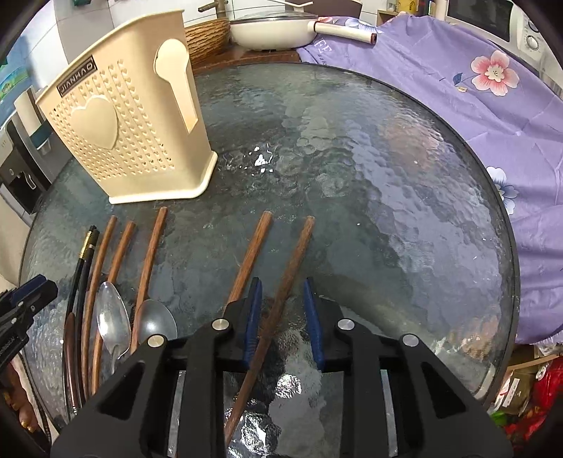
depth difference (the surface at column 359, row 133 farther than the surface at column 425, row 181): 4 centimeters
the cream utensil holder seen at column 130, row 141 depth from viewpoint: 13 centimeters
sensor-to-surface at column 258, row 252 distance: 15 centimeters
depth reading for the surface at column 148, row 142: 13 centimeters
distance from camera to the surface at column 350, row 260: 14 centimeters
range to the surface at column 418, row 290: 13 centimeters
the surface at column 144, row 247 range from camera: 16 centimeters
